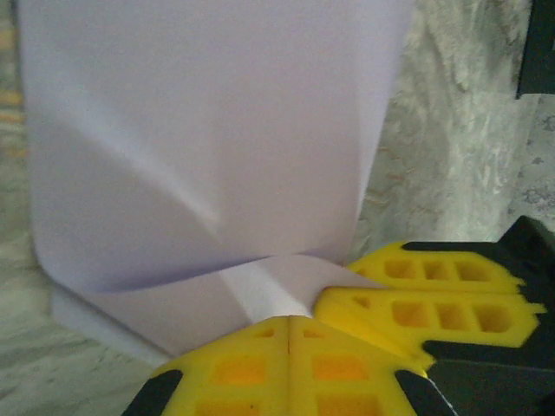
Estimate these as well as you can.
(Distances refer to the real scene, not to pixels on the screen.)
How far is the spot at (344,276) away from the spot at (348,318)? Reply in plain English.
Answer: Close to 1.4 cm.
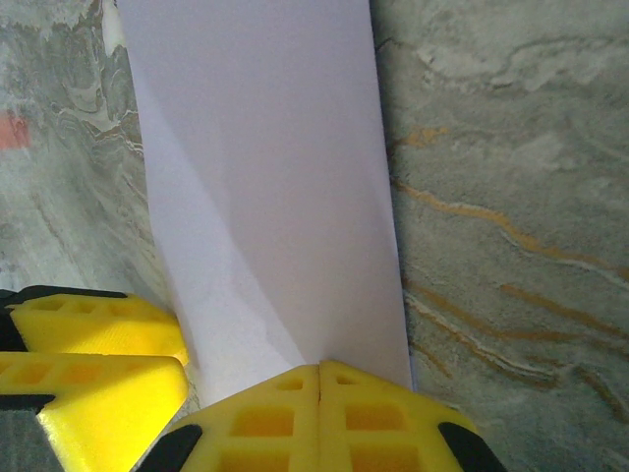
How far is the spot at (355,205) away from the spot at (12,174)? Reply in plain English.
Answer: Close to 38.6 cm.
